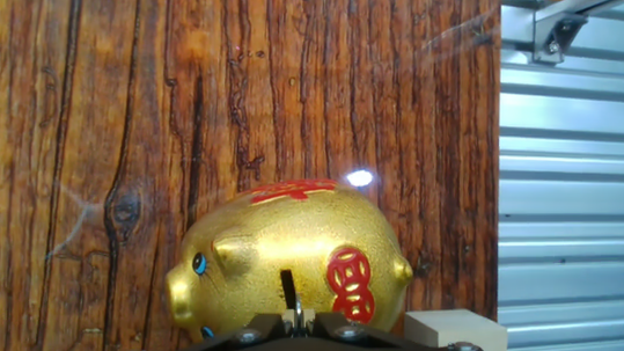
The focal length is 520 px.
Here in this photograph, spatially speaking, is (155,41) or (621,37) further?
(621,37)

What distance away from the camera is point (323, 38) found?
1.417 ft

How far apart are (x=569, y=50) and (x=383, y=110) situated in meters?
0.20

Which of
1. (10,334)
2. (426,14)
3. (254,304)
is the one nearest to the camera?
(254,304)

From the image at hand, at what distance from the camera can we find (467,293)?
0.47 metres

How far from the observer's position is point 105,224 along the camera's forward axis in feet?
1.27

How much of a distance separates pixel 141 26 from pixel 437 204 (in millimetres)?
283

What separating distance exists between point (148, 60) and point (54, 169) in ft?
0.34

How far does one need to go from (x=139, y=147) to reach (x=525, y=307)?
0.37 metres

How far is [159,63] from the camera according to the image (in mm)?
397

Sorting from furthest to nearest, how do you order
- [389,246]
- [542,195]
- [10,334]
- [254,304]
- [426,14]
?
[542,195]
[426,14]
[10,334]
[389,246]
[254,304]

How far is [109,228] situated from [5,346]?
4.20 inches

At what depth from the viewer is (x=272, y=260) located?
30.4 cm

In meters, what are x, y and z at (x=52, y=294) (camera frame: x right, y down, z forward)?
(-0.187, 0.086, 0.378)

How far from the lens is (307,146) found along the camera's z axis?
428mm

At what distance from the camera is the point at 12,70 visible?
370mm

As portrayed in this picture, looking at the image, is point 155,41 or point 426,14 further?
point 426,14

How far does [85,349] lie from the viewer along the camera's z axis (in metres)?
0.38

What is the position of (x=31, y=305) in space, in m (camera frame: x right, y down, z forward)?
(-0.200, 0.093, 0.374)

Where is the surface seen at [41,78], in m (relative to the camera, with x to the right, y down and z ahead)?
(-0.194, -0.070, 0.375)

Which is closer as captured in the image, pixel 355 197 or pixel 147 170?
pixel 355 197

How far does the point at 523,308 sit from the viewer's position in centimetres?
48.8

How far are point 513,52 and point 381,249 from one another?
0.26 meters
